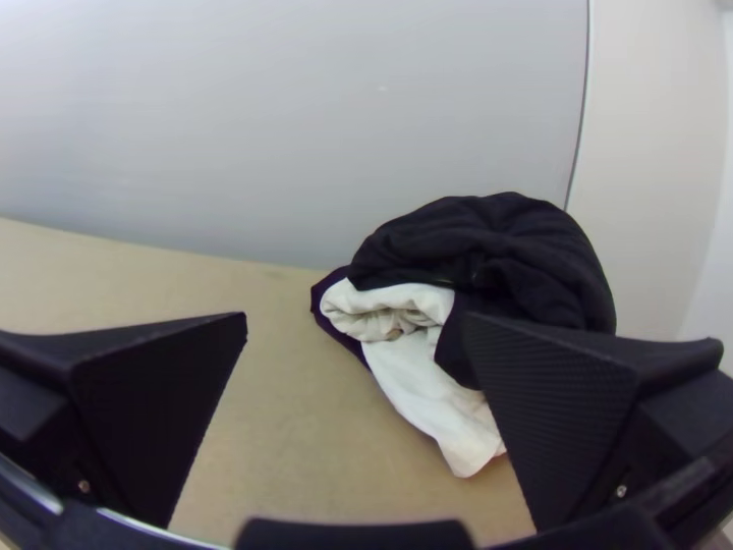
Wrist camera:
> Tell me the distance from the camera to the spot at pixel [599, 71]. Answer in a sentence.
The image puts the spot at pixel [599, 71] at a depth of 22.7 inches.
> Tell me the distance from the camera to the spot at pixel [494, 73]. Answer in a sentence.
The image puts the spot at pixel [494, 73] at a depth of 22.0 inches.
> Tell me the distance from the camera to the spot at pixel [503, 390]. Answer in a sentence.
The image puts the spot at pixel [503, 390] at a depth of 3.3 inches.
